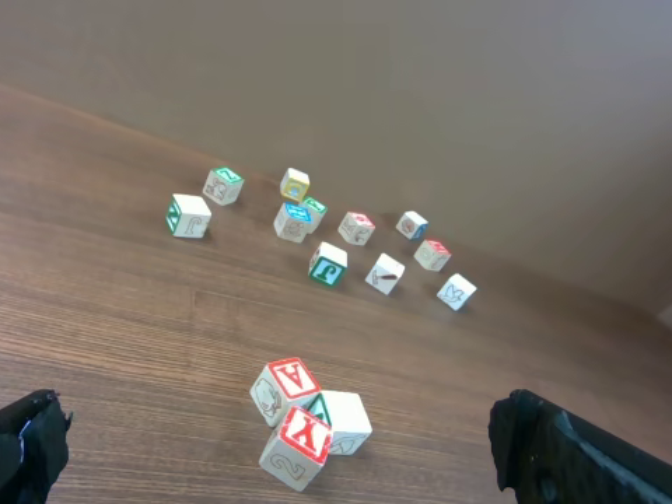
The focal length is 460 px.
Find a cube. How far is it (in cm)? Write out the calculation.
Pixel: (296, 450)
Endpoints: (279, 478), (319, 418)
Apparent size = √((319 − 279)² + (478 − 418)²) = 72 px
True size ≈ 4.1 cm
Depth = focal length × true size / apparent size = 460 × 4.1 / 72 = 26.2 cm
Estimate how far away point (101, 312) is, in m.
0.310
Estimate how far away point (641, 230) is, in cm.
75.8
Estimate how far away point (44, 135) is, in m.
0.460
